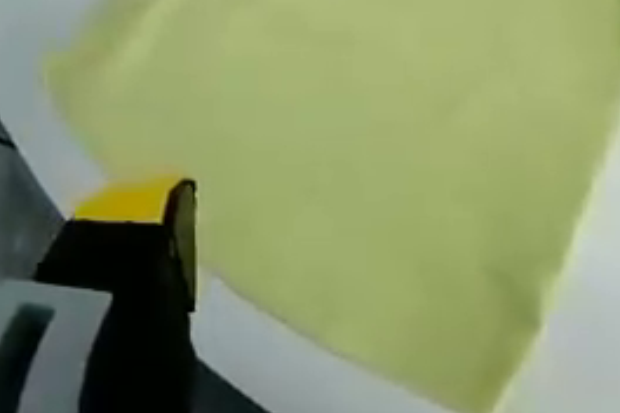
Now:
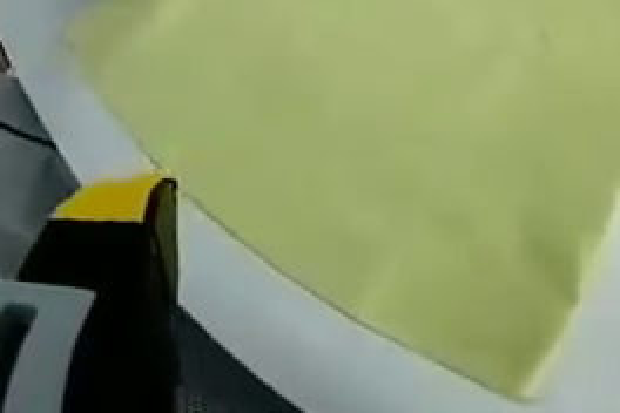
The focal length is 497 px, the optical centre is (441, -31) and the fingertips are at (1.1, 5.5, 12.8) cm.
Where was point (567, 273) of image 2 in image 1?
[528, 301]
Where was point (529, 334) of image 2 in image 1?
[494, 361]
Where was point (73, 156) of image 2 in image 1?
[44, 173]
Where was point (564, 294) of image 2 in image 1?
[527, 321]
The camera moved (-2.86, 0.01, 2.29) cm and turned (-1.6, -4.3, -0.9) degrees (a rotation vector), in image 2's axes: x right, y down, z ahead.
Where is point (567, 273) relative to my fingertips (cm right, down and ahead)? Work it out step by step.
Match in image 1: (528, 301)
Lens distortion: too large to triangulate
Depth: about 14.8 cm
Right of the camera: about 4.4 cm
Down from the camera: about 10.8 cm
From the fingertips = (right, down, depth) - fingertips = (4.4, 10.8, 14.8) - (1.1, 5.5, 12.8) = (3.3, 5.3, 2.0) cm
Between the fingers? no
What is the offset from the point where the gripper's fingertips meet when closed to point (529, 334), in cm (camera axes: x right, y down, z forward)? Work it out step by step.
Match in image 1: (494, 361)
Lens distortion: too large to triangulate
Depth: about 13.5 cm
Right of the camera: about 3.0 cm
Down from the camera: about 12.6 cm
From the fingertips = (right, down, depth) - fingertips = (3.0, 12.6, 13.5) - (1.1, 5.5, 12.8) = (1.9, 7.1, 0.7) cm
Between the fingers? no
